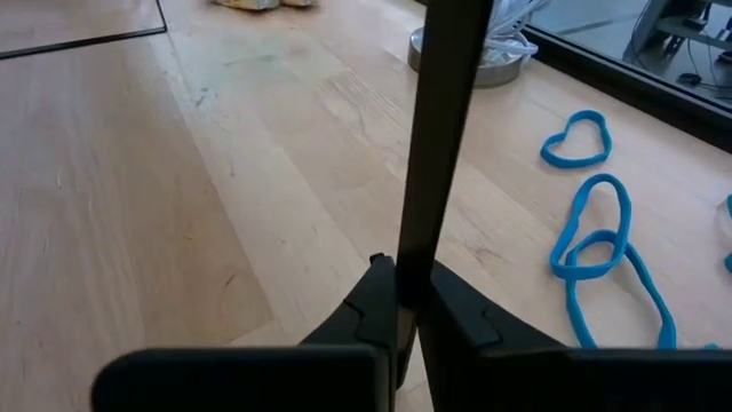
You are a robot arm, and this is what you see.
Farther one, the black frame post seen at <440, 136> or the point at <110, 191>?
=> the point at <110, 191>
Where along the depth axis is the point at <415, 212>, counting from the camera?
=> about 75 mm
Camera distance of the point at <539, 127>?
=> about 227 mm
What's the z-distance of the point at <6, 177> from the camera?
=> about 166 mm
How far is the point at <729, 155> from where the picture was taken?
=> about 228 mm
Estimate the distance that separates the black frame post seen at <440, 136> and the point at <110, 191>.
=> about 166 mm
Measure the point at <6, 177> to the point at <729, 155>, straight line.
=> about 395 mm
